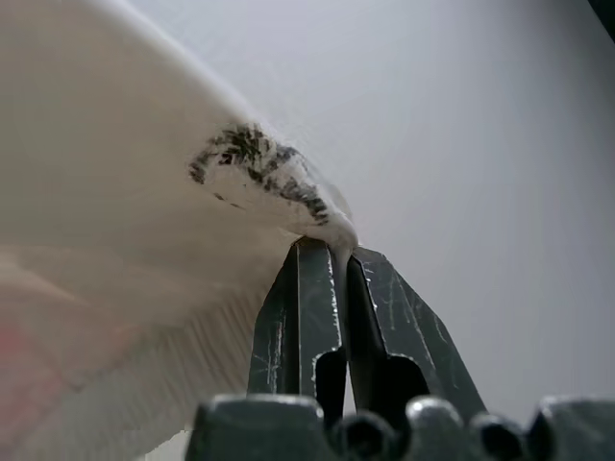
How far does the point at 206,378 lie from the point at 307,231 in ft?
0.197

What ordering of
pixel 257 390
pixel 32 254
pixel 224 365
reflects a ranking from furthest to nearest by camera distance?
pixel 32 254 > pixel 224 365 > pixel 257 390

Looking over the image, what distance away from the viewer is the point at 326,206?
7.6 cm

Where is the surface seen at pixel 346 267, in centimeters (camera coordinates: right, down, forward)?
(0.9, 0.8, 7.8)

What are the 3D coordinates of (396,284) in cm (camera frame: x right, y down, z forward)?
(1.8, 1.1, 7.3)

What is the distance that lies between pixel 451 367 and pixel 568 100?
3.396ft

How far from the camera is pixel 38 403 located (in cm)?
14.9

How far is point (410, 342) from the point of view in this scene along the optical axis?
63 millimetres

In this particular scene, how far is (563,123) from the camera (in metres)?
0.846

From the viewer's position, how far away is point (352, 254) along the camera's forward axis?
0.079 metres

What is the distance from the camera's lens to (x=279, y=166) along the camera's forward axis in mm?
72

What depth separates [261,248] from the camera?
0.095 metres

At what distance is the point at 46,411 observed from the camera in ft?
0.478

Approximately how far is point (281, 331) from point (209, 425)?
0.022m

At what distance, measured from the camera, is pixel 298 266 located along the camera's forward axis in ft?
0.240

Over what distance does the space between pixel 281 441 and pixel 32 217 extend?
0.442 ft

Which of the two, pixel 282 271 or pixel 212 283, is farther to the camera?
pixel 212 283

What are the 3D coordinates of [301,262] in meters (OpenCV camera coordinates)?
(0.000, 0.006, 0.074)

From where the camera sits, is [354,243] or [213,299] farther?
[213,299]

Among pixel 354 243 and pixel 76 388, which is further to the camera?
pixel 76 388

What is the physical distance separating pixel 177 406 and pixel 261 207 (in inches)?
2.80

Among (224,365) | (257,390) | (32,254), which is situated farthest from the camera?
(32,254)

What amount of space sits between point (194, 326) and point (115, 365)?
0.035 m
